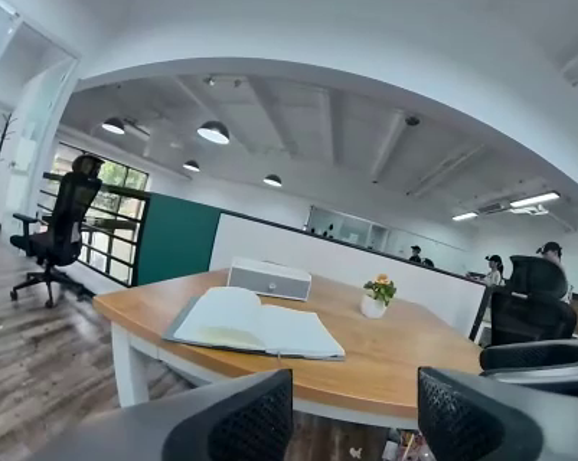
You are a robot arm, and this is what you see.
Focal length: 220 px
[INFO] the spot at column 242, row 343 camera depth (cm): 33
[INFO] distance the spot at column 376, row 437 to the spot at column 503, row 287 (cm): 110
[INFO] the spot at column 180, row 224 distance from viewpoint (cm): 152
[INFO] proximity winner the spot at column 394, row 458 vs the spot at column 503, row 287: spot at column 394, row 458
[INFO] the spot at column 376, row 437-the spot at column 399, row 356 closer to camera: spot at column 399, row 356
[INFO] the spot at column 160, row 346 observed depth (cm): 32
